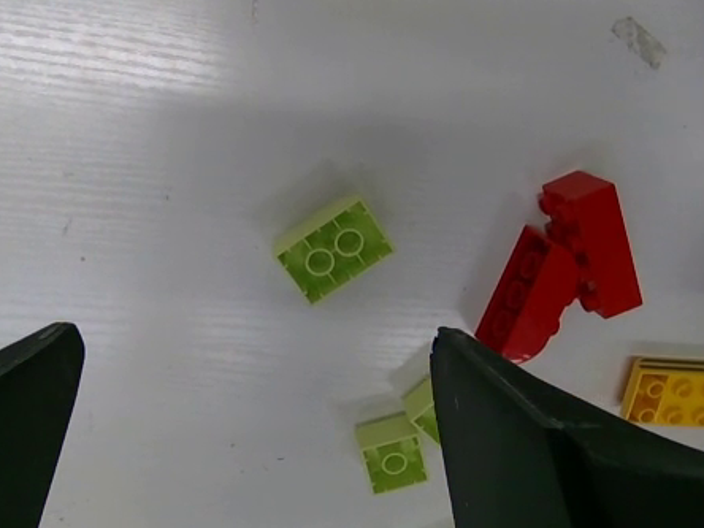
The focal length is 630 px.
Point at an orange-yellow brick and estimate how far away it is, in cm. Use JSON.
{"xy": [687, 392], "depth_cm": 32.1}
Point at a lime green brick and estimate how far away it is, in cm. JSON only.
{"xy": [332, 249], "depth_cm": 28.5}
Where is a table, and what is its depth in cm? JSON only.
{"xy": [2, 75], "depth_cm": 27.0}
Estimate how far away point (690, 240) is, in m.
0.313
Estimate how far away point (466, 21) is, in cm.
27.3
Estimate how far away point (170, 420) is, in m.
0.332
